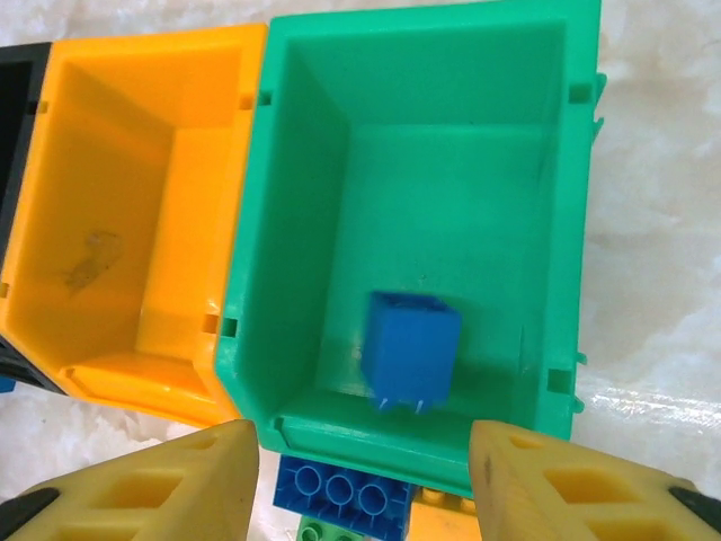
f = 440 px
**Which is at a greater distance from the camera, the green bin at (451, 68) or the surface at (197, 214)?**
the surface at (197, 214)

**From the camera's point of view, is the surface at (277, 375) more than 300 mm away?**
nope

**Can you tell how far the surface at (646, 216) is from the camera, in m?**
0.197 m

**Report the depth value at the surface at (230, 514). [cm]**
7.6 cm

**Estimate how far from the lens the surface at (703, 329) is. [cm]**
18.5 cm

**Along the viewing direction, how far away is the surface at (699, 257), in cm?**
18.9 cm

